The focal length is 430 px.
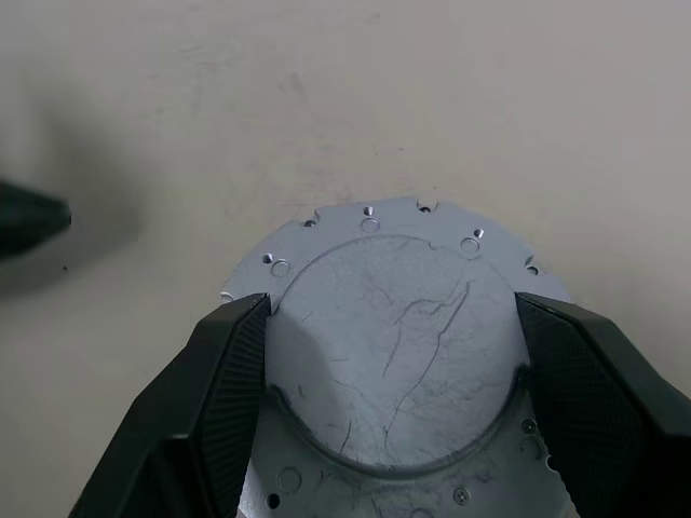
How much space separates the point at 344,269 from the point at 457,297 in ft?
0.09

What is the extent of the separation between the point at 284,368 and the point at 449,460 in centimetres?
3.8

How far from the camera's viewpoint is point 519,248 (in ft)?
0.34

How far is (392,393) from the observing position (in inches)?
3.43

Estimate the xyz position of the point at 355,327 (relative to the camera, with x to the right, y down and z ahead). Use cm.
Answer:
(0.4, 1.5, 9.4)

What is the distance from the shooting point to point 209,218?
5.99 inches

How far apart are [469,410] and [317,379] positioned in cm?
3.1

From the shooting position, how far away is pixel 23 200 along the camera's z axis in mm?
125

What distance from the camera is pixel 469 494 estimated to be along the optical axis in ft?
0.26

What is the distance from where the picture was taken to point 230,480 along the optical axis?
0.222 ft

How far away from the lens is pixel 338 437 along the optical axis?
8.4 cm

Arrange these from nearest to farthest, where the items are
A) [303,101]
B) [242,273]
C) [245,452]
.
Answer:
[245,452], [242,273], [303,101]

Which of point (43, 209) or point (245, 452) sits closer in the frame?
point (245, 452)

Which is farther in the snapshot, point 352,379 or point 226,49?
point 226,49

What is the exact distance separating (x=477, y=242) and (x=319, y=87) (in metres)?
0.11

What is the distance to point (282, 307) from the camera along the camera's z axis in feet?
0.33

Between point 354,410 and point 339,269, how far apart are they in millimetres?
32

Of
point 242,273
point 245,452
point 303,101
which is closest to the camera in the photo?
point 245,452

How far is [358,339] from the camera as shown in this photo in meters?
0.09

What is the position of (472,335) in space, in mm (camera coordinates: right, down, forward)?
(29, 16, 92)

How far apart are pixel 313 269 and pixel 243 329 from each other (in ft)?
0.09

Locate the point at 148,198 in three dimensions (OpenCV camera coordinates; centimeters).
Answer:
(-7.0, -2.3, 15.6)
